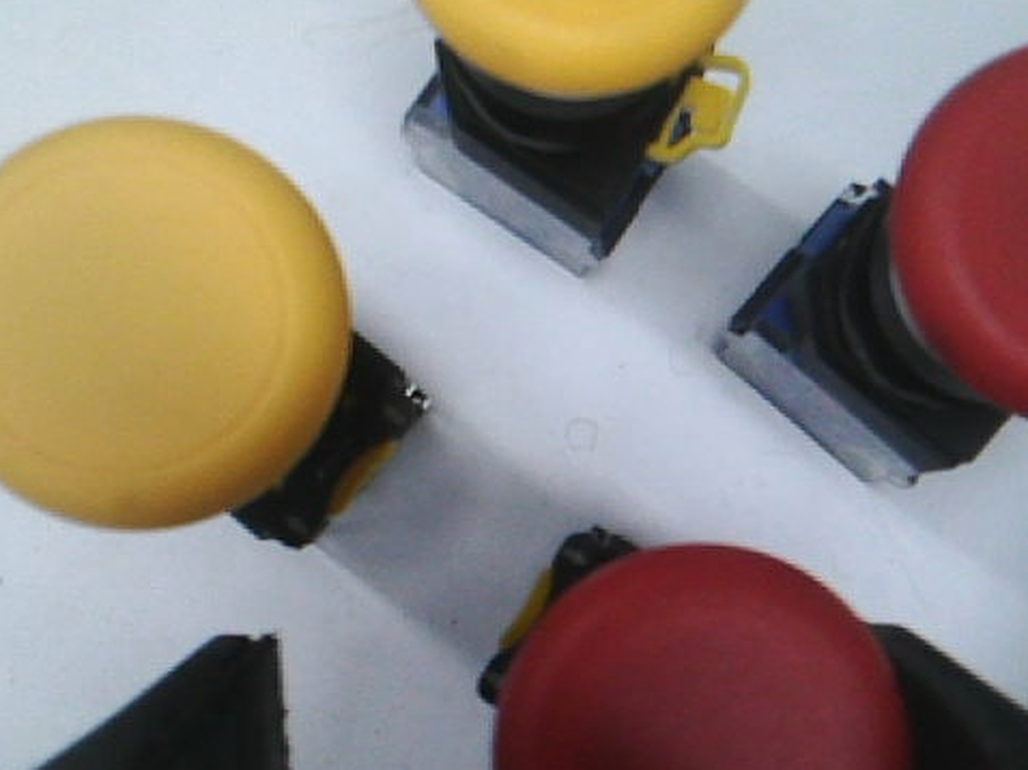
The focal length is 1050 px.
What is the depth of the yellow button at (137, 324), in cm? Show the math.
Actual size ≈ 3.7 cm
Opposite edges: (137, 119), (137, 525)
Size in pixels = 525 − 119 = 406 px
Depth = focal length × actual size / size in pixels = 1050 × 3.7 / 406 = 9.6 cm
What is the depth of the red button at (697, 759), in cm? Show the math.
Actual size ≈ 3.7 cm
Opposite edges: (495, 759), (906, 759)
Size in pixels = 906 − 495 = 411 px
Depth = focal length × actual size / size in pixels = 1050 × 3.7 / 411 = 9.5 cm
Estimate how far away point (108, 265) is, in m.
0.095
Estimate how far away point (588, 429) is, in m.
0.173
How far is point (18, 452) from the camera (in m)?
0.094
